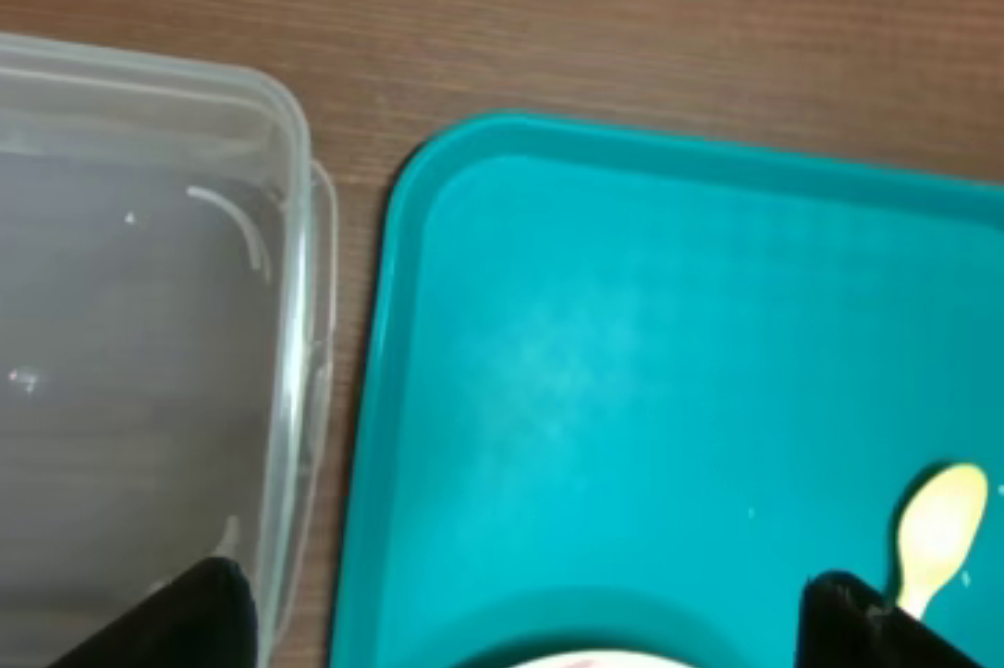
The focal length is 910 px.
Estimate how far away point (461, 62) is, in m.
0.358
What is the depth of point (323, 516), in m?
0.337
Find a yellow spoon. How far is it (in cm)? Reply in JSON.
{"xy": [944, 511], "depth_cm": 36.7}
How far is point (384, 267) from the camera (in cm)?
33.2
